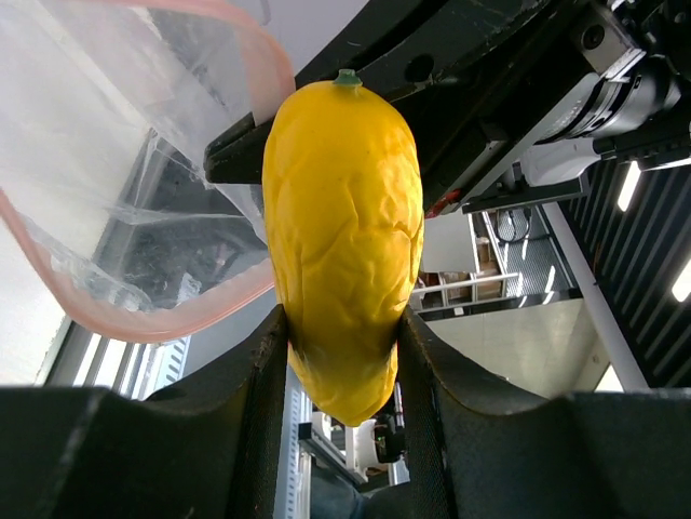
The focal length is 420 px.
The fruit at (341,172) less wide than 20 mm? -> No
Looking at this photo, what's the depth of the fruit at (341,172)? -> 101 mm
